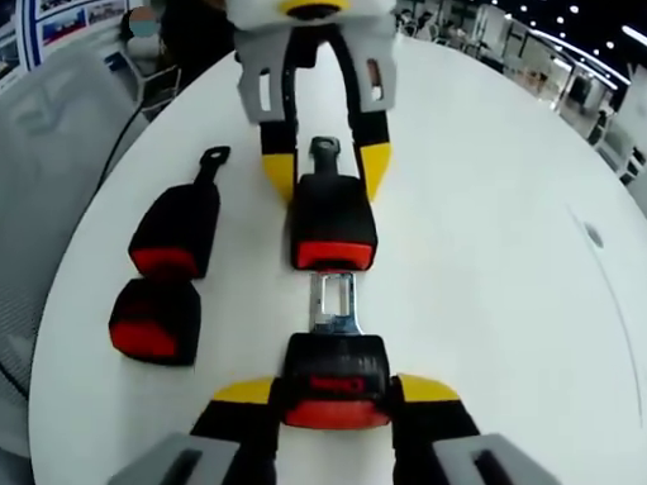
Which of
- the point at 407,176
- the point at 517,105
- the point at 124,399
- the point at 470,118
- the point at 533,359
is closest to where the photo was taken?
the point at 124,399

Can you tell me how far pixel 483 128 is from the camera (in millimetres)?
348

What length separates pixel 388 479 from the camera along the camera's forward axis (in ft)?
0.31

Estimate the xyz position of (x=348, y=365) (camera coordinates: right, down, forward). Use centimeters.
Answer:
(1.1, 5.3, 10.6)

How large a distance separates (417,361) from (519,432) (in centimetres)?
9.4

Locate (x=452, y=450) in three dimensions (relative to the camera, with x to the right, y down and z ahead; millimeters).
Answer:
(34, 53, 48)

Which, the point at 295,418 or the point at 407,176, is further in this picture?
the point at 407,176

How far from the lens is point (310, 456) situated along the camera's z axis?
0.333ft

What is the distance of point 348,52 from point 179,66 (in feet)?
5.52

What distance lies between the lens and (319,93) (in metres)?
0.36

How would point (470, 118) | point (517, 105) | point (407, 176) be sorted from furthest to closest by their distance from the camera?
point (517, 105) > point (470, 118) > point (407, 176)

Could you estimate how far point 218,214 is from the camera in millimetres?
194

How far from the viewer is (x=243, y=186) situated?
0.21 metres

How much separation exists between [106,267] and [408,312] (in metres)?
0.22

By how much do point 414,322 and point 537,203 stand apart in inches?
9.51

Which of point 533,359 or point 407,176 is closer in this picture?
point 533,359

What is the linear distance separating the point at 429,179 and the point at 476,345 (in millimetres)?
159

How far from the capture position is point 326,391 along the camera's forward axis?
0.318 feet

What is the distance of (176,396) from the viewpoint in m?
0.11

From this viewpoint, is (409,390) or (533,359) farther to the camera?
(533,359)

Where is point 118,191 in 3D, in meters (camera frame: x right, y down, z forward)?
(-0.207, -0.055, 0.210)

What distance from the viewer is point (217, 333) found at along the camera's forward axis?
0.14 m

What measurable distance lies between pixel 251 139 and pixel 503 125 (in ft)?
1.44
